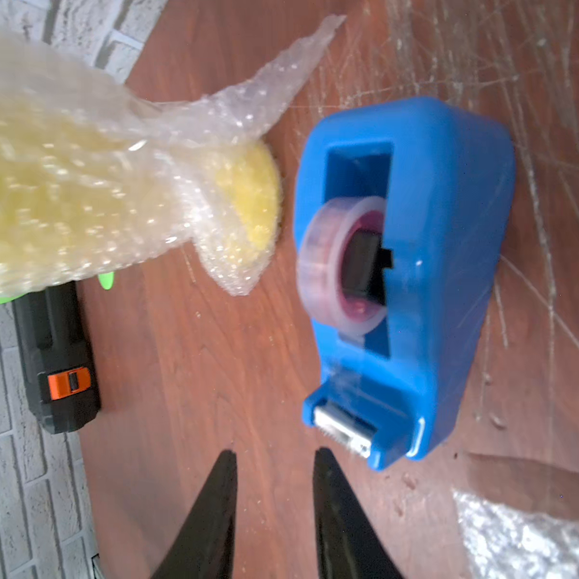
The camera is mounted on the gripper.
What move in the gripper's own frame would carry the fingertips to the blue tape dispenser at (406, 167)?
28 millimetres right, 76 millimetres up and 28 millimetres forward

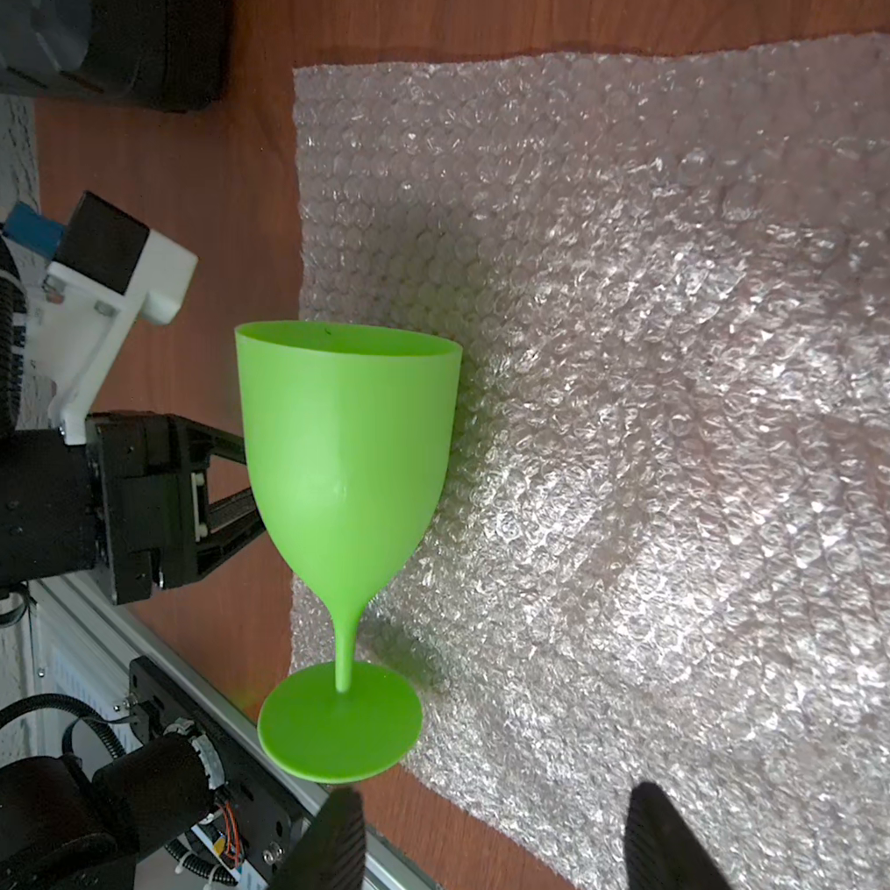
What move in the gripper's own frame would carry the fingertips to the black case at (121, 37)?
179 millimetres left, 139 millimetres up and 257 millimetres forward

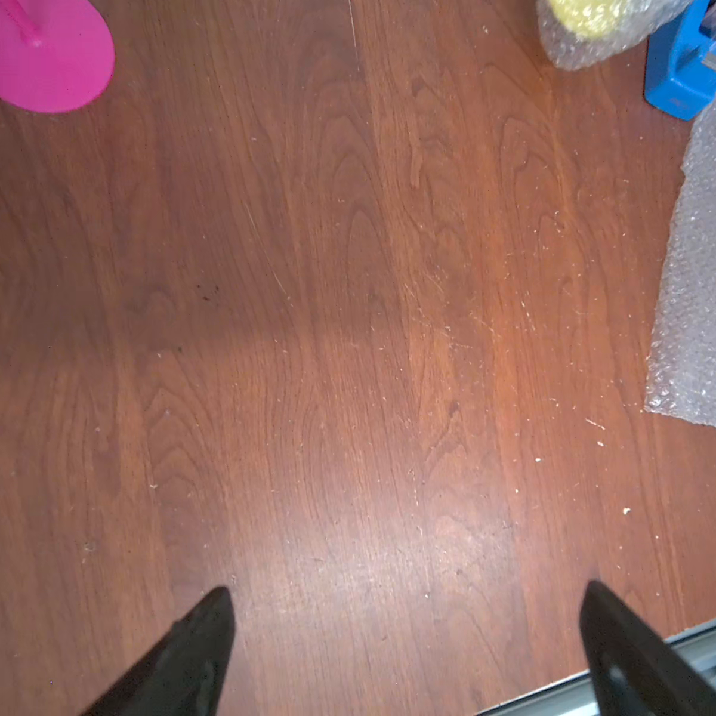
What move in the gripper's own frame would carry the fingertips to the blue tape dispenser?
216 millimetres right, 141 millimetres up and 311 millimetres forward

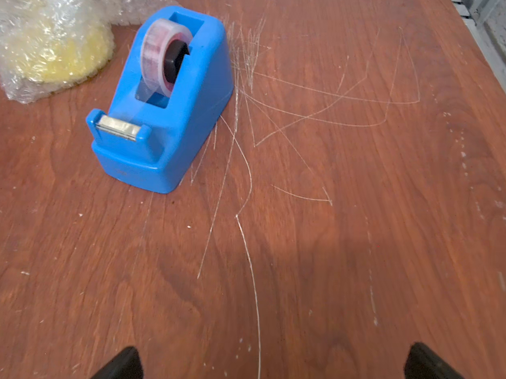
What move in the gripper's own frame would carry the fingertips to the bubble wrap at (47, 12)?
156 millimetres left, 115 millimetres up and 147 millimetres forward

